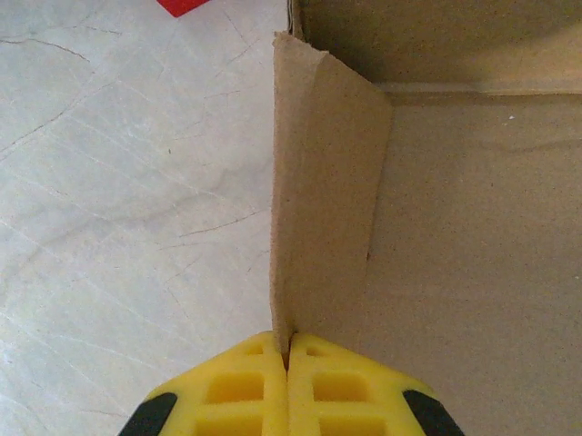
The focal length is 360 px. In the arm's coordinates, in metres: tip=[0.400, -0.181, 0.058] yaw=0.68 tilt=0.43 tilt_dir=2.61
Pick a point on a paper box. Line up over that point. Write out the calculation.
Paper box: pixel (427, 252)
Going straight down, the gripper lands at: (304, 310)
Error right in the picture ≈ 0.041 m
Error up in the picture ≈ 0.022 m
Picture right, in the arm's axes = (cos(yaw), sin(yaw)) = (cos(0.68), sin(0.68)) = (0.778, 0.629)
Picture up, in the arm's axes = (-sin(yaw), cos(yaw)) = (-0.629, 0.778)
Move = error right × picture right + error up × picture up = 0.041 × (0.778, 0.629) + 0.022 × (-0.629, 0.778) = (0.018, 0.043) m
Goal = tip + move = (0.400, -0.181) + (0.018, 0.043) = (0.418, -0.138) m
Distance to move = √(0.018² + 0.043²) = 0.047 m
Lined up before the move (within 0.02 m)? 0.047 ≥ 0.02, so no
